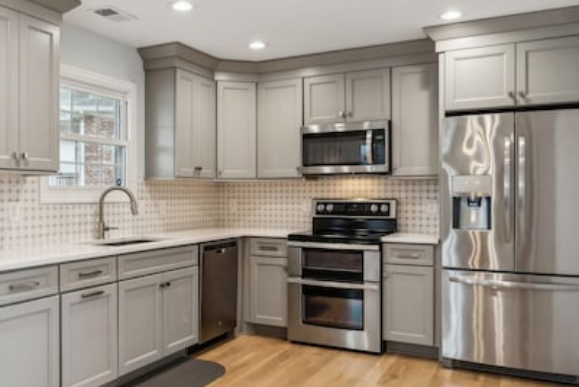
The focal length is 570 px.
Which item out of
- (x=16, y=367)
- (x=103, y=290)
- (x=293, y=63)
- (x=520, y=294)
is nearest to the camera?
(x=16, y=367)

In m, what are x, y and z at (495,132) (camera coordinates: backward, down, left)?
(-3.93, -0.40, -1.34)

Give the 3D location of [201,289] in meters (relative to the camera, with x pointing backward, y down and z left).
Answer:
(-4.22, 0.72, 0.66)

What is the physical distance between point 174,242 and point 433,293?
1891mm

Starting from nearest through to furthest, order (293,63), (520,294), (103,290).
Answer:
(103,290)
(520,294)
(293,63)

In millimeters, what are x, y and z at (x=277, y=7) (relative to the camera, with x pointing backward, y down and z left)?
(-3651, -1180, 85)

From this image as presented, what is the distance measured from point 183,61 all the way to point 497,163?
8.05 ft

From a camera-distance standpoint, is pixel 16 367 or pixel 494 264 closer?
pixel 16 367

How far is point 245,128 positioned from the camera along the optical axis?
5.11 m

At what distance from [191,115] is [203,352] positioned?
1.92 meters

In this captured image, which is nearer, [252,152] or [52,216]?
[52,216]

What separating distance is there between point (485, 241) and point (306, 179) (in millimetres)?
1670

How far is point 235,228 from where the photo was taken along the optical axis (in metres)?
5.49

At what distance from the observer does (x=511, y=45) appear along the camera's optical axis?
3992 millimetres

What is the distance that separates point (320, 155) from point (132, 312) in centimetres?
215

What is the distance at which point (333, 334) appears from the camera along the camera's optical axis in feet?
14.6

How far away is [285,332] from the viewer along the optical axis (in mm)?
4773

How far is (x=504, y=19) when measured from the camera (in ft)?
13.0

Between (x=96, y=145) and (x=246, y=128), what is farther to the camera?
(x=246, y=128)

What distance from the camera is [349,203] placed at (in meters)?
5.01

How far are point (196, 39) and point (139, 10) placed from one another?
808 millimetres

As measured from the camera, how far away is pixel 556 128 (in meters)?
3.79

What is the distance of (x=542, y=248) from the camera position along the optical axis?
151 inches
